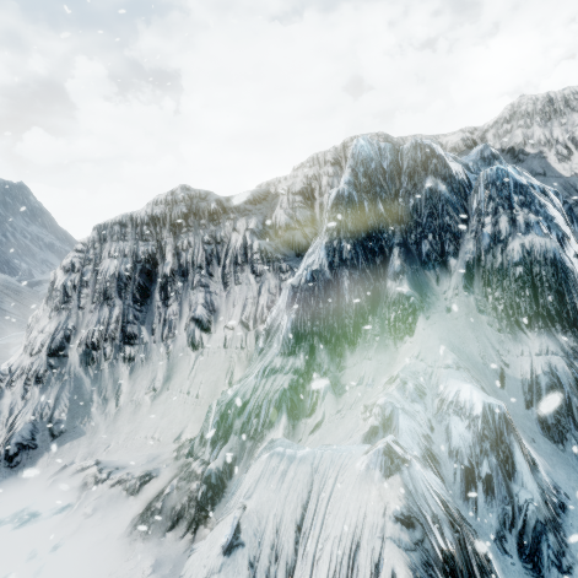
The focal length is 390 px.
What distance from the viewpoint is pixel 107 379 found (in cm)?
958

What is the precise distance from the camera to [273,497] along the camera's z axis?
3885mm

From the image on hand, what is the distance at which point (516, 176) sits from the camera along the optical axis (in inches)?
287

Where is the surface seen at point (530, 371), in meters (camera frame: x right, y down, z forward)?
(3.25, 1.09, 5.09)

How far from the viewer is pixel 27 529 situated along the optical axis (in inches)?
263

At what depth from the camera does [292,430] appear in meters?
5.85

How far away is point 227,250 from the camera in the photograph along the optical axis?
11.0 metres

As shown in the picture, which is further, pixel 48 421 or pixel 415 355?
pixel 48 421

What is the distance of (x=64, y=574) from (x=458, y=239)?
7.86m

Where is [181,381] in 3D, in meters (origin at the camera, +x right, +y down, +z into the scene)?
(-2.33, 1.99, 9.13)

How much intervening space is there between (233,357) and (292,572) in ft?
19.2

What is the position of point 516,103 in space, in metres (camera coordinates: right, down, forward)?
(6.66, -5.44, 10.54)

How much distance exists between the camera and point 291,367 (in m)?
6.58

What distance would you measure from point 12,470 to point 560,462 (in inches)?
357

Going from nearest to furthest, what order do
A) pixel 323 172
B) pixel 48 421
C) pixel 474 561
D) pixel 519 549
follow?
1. pixel 474 561
2. pixel 519 549
3. pixel 48 421
4. pixel 323 172

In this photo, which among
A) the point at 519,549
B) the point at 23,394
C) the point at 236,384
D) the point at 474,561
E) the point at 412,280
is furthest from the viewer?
the point at 23,394

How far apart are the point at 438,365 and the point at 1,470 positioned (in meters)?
8.16

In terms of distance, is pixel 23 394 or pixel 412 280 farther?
pixel 23 394

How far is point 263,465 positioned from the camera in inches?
166

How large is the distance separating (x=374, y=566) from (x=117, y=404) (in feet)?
24.7

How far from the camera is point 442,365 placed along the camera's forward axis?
5335 mm

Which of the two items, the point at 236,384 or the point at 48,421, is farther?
the point at 48,421

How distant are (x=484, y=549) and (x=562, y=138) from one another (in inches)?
395
